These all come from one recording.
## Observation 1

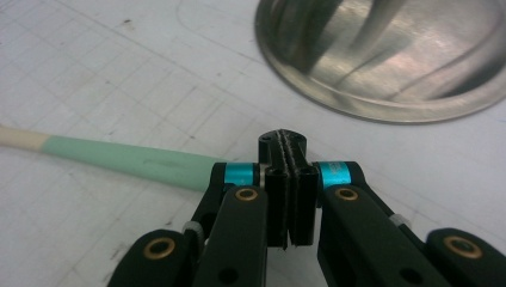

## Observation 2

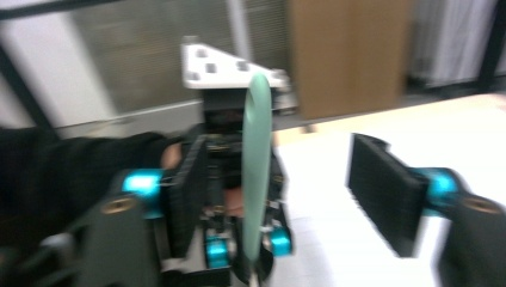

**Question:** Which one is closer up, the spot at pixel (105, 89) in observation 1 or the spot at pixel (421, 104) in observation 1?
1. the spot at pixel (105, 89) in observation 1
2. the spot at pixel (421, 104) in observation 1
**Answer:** 2

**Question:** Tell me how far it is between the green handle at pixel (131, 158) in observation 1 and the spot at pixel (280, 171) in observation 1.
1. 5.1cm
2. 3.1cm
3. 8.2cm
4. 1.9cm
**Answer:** 3

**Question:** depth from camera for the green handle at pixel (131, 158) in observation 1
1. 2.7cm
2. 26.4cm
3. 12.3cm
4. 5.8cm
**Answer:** 3

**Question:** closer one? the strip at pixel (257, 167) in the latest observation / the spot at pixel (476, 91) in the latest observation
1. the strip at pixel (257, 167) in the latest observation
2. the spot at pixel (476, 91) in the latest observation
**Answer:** 1

